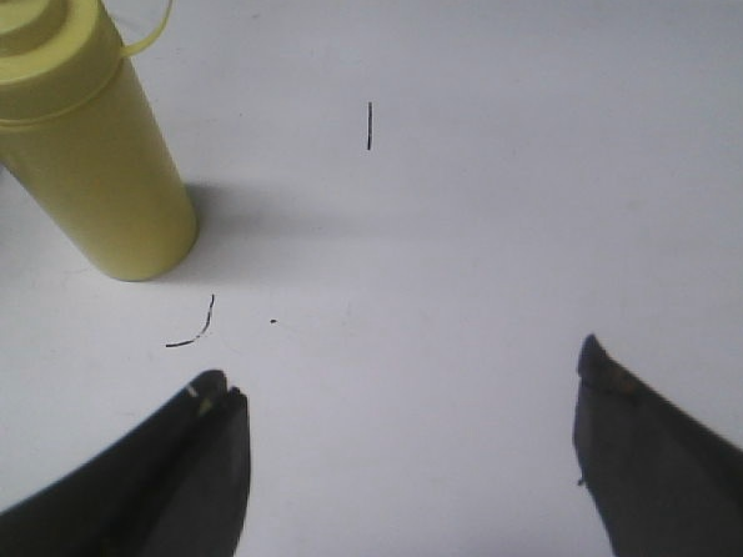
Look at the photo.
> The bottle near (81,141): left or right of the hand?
Should be left.
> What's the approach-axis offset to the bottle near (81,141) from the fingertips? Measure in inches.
I'd say 5.1 inches.
